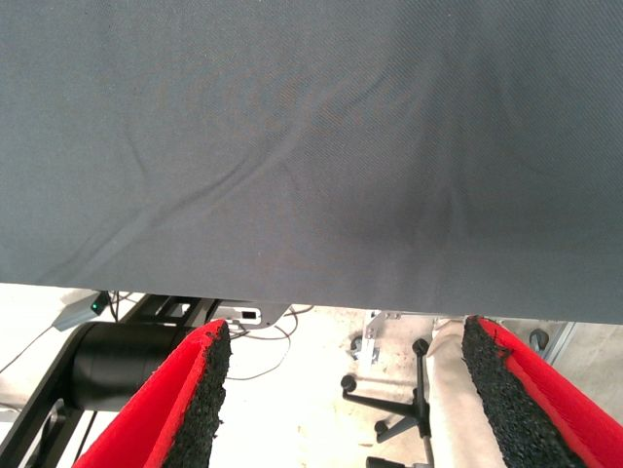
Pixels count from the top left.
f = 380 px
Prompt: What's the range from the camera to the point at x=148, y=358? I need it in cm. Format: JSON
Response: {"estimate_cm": 49.4}

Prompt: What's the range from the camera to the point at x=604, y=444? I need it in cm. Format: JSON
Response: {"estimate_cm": 6.1}

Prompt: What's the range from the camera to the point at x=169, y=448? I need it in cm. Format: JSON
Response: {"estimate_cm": 6.1}

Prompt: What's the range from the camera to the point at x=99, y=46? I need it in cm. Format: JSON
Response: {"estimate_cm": 16.0}

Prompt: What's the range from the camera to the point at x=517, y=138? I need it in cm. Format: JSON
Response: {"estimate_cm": 17.3}

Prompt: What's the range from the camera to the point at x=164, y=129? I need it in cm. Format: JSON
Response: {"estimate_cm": 17.9}

